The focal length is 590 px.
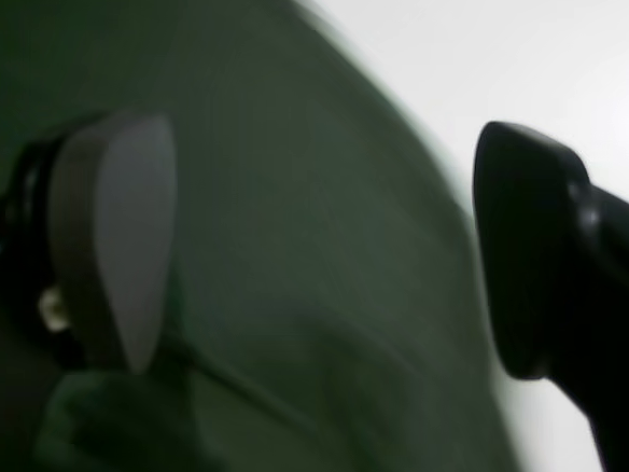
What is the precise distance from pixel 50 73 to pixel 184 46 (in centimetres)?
6.4

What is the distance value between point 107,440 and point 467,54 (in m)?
0.272

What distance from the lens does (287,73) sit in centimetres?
30.4

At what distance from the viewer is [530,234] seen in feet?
0.303

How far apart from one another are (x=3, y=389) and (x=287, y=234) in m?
0.216

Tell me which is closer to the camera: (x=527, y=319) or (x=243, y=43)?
(x=527, y=319)

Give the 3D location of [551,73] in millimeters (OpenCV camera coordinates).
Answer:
(141, -97, 346)

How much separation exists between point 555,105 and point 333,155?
14.2 centimetres

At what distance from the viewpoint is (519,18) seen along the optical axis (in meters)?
0.347

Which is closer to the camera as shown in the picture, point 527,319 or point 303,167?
point 527,319

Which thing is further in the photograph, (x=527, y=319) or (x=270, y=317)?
(x=270, y=317)

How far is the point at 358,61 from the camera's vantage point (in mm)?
316

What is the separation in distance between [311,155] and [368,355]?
0.340ft

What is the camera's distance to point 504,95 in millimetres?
336

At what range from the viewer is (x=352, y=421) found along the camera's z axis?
286 millimetres

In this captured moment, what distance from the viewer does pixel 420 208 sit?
312mm

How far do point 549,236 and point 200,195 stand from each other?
217mm

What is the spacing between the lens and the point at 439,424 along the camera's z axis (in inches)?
11.73

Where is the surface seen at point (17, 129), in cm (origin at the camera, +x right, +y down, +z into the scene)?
(-13.4, -4.8, 26.5)

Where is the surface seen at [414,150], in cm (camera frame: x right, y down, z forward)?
(5.4, -4.6, 31.6)

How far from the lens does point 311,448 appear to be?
279 millimetres
